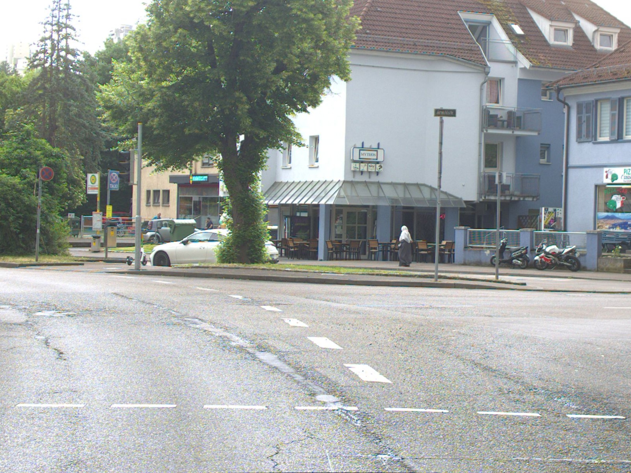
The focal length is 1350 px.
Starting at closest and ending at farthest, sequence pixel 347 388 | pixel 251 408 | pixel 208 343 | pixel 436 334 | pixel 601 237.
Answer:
pixel 251 408
pixel 347 388
pixel 208 343
pixel 436 334
pixel 601 237

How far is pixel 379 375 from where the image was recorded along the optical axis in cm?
1285

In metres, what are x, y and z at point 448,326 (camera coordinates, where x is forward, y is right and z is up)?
(19.65, 1.94, -1.30)

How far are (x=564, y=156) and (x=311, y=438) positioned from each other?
53.4 metres

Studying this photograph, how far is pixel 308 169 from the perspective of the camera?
60572 mm

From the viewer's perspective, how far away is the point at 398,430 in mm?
9563

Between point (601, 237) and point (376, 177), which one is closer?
point (601, 237)

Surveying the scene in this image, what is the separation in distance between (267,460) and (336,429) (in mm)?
1241

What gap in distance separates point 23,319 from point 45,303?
9.94 ft

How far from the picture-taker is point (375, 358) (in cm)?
1451

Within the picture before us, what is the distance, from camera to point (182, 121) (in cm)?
3777

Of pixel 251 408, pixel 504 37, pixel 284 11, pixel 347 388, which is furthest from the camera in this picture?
pixel 504 37

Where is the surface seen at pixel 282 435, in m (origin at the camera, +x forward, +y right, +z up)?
(9.27, -0.23, -1.35)

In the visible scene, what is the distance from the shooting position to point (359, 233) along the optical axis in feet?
202

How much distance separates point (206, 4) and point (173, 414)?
24.0 meters

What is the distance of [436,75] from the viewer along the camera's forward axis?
5800 cm

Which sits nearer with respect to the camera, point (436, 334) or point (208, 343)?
point (208, 343)

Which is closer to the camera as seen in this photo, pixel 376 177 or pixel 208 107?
pixel 208 107

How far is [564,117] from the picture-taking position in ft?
201

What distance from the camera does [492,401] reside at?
11415mm

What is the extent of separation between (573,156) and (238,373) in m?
50.5

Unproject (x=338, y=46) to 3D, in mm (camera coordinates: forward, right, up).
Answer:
(34286, 579, 4795)

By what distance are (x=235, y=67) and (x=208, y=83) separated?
7.78 ft
